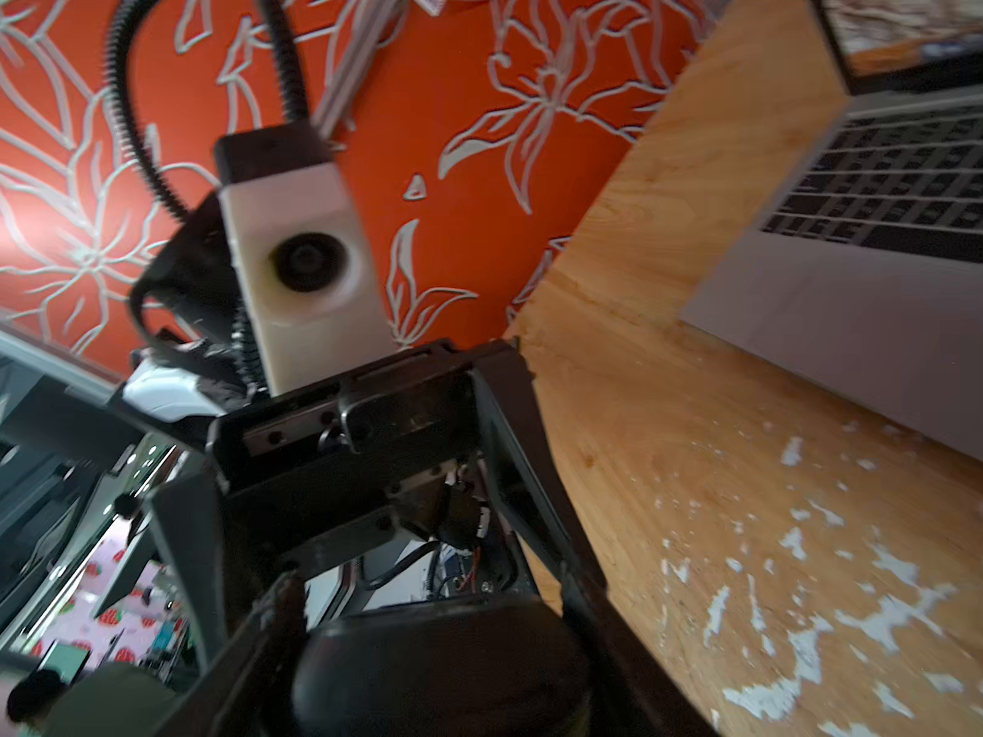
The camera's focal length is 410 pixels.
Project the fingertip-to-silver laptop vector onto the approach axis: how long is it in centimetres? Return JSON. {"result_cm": 20.9}
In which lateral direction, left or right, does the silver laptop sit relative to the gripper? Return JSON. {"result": "right"}
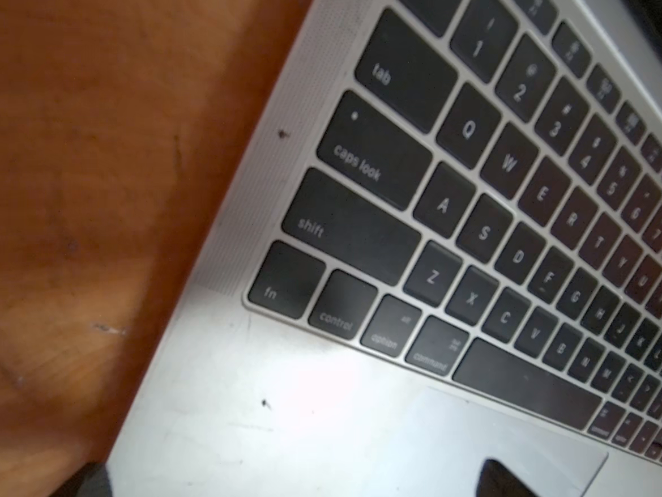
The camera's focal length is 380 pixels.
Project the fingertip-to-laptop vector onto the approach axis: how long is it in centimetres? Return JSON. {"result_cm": 4.9}
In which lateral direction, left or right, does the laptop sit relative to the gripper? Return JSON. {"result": "right"}
